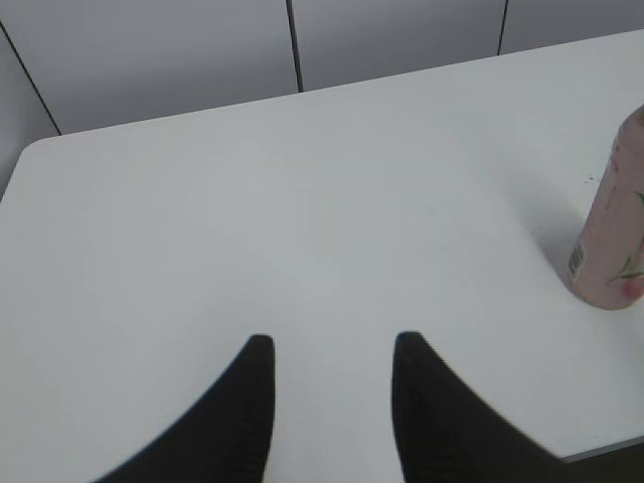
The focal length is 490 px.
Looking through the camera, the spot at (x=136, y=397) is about 15.3 inches away.
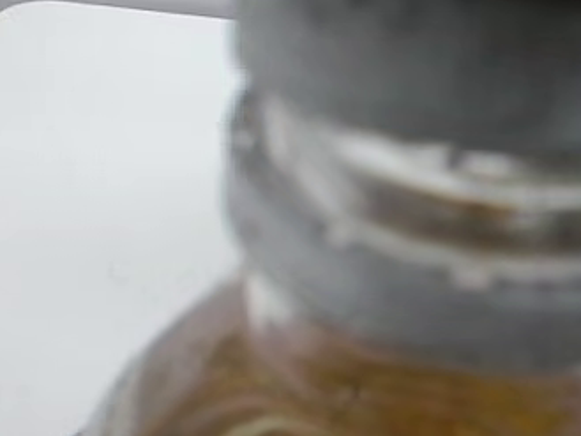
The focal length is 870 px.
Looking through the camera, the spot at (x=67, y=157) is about 18.2 inches away.
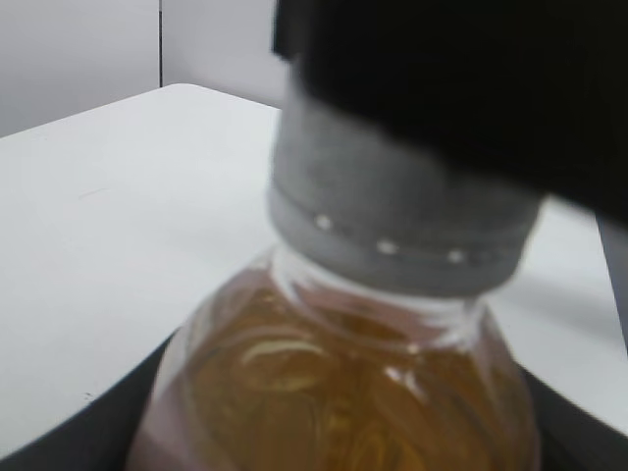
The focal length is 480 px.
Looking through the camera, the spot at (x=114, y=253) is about 13.1 inches away.
